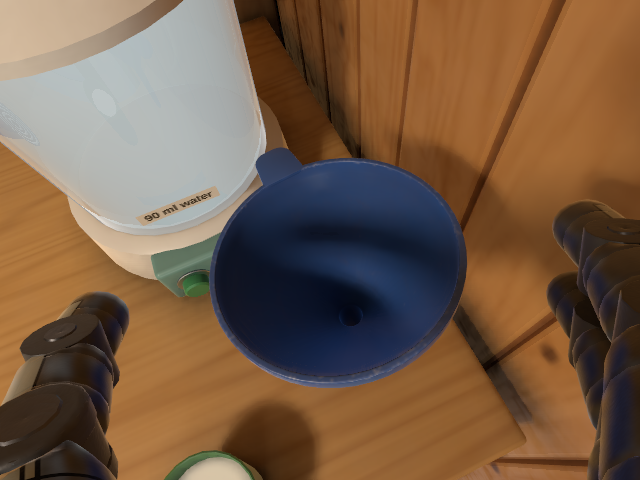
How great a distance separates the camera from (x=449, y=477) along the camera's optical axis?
28.4 cm

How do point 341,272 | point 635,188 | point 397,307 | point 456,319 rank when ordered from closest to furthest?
1. point 635,188
2. point 397,307
3. point 341,272
4. point 456,319

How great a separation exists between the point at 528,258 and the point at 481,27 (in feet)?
0.422

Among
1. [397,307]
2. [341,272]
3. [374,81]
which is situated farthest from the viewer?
[374,81]

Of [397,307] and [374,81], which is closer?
[397,307]

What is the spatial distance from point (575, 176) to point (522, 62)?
0.056 metres

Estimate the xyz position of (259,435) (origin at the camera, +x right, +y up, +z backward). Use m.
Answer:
(-0.046, -0.149, -0.308)

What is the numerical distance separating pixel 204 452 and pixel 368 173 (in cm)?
20.4

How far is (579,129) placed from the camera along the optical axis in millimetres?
166

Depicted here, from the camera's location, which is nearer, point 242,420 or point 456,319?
point 242,420

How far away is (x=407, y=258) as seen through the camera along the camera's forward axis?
0.680 ft

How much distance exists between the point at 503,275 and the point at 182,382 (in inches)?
10.30

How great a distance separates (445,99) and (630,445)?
9.34 inches

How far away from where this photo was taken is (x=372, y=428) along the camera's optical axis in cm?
30.3

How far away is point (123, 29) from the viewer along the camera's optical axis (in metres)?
0.185

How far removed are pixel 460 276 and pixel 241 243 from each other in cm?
10.7

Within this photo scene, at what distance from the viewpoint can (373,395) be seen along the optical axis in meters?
0.314

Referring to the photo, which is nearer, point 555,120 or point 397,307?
point 555,120

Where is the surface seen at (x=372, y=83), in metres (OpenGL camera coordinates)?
(0.046, 0.136, -0.351)

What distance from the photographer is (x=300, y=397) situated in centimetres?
31.9

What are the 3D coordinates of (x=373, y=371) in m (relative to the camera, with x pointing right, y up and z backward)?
(0.020, -0.048, -0.149)

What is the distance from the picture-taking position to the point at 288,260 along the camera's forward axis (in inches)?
8.79

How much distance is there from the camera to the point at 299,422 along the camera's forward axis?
0.310 meters
